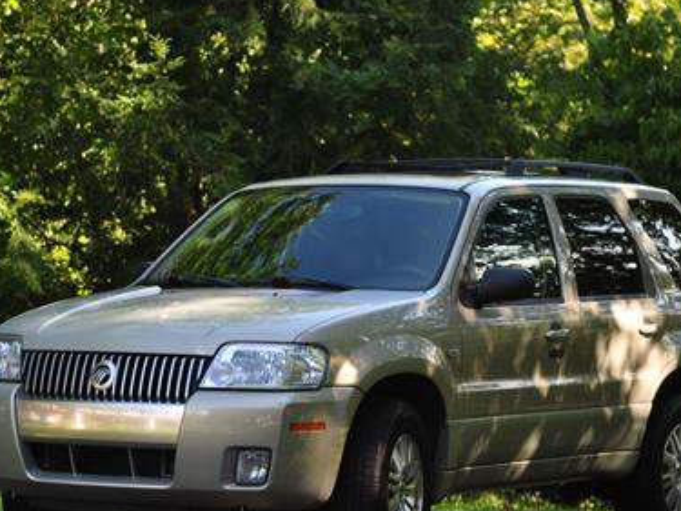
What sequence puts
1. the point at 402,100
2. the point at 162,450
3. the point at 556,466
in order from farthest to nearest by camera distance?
the point at 402,100 → the point at 556,466 → the point at 162,450

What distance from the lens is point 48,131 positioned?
51.9 metres

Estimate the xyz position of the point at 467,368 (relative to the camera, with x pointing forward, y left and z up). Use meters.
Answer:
(20.46, -0.62, -0.55)

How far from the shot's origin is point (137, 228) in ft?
190

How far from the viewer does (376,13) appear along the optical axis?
55503 millimetres

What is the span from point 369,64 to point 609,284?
30.9m

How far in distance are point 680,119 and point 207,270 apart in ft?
76.9

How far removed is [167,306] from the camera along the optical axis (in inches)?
780

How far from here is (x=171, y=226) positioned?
185 feet

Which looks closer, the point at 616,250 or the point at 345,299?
the point at 345,299

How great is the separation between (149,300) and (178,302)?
1.13 ft

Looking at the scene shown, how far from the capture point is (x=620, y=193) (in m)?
23.9

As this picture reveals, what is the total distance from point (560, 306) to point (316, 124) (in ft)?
109

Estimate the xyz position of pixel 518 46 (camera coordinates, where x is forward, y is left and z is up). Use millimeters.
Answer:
(62739, -2642, 3100)

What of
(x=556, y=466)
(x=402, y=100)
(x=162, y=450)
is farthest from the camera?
(x=402, y=100)

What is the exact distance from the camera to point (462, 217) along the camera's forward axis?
69.0 feet

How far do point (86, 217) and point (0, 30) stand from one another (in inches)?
155

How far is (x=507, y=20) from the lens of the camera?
75.5 metres

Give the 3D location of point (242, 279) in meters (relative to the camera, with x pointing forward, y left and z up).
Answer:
(20.88, 0.48, -0.12)

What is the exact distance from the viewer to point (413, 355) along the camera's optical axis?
1946 centimetres

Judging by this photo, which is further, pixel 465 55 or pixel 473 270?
pixel 465 55

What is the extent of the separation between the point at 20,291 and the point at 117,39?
5620 millimetres

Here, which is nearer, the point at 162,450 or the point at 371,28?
the point at 162,450
